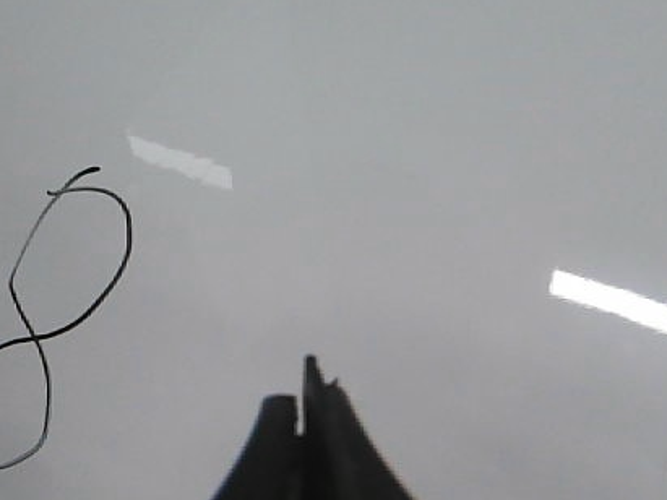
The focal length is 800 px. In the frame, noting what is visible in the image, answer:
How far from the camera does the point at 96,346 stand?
45.0 centimetres

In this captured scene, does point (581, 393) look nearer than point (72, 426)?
Yes

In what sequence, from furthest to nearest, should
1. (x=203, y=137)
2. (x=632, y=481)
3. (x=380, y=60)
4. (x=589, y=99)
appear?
1. (x=203, y=137)
2. (x=380, y=60)
3. (x=589, y=99)
4. (x=632, y=481)

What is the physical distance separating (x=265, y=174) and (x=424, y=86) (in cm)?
9.5

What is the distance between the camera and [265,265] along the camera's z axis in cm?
42.2

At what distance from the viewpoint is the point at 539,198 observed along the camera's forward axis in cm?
37.9

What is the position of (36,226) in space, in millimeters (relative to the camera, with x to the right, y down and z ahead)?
(-178, -14, 471)

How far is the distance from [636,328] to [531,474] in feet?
0.261

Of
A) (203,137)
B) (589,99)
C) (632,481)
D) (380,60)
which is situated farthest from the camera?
(203,137)

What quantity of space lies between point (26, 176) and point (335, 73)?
0.201 meters

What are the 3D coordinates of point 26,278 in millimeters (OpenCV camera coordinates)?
(-183, 17, 470)

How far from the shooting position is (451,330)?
1.261 feet

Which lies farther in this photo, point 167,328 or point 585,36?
point 167,328

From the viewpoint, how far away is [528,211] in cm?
38.0

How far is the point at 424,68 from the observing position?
1.328 feet

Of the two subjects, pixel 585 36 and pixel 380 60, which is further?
pixel 380 60

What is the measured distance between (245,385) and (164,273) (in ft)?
0.258

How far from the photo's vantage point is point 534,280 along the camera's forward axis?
37.5 cm

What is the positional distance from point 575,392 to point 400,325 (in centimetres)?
8.4

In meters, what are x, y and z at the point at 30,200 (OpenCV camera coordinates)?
(-0.183, -0.030, 0.475)

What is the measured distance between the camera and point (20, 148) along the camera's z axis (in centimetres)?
48.0

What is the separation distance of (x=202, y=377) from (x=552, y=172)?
207 mm

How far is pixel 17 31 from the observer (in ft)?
1.606
